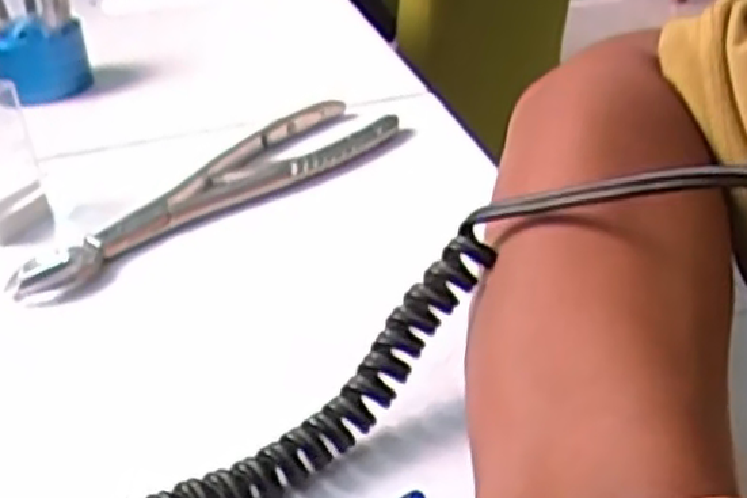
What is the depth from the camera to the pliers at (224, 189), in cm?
43.1
